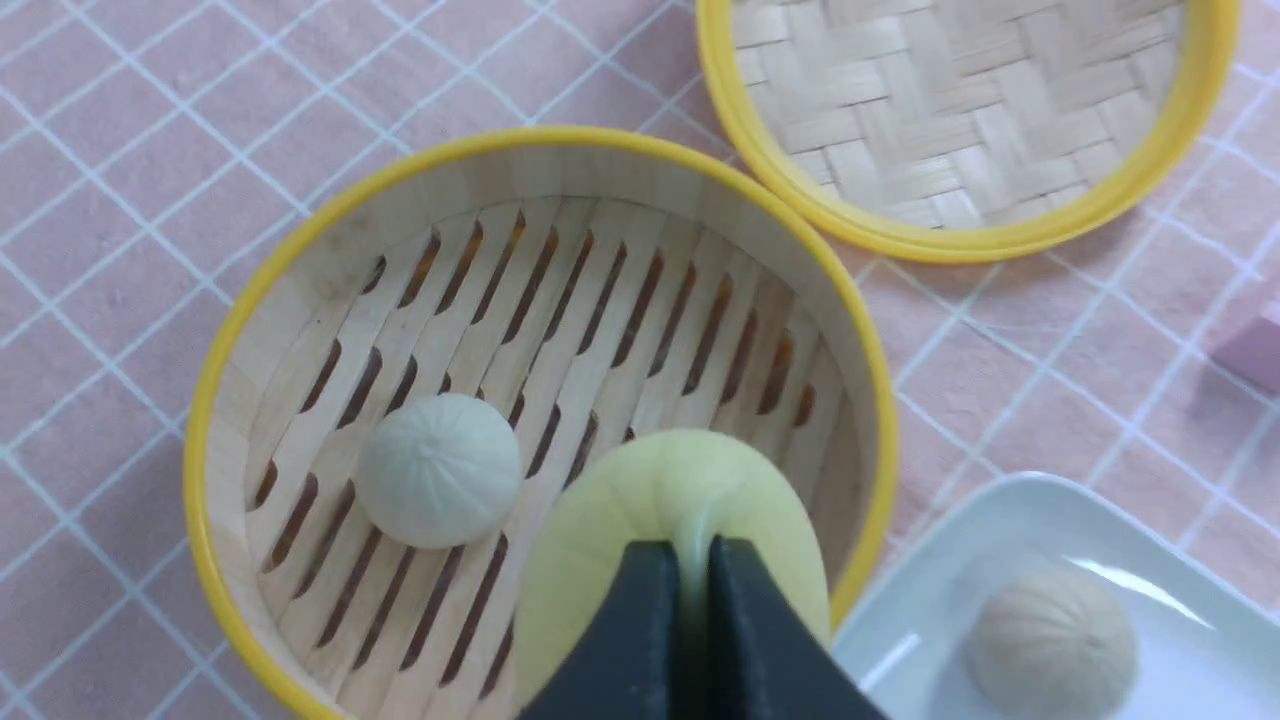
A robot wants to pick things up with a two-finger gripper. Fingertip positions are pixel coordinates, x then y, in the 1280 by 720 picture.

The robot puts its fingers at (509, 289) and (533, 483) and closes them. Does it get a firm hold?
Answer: No

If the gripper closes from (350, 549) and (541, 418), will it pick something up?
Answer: Yes

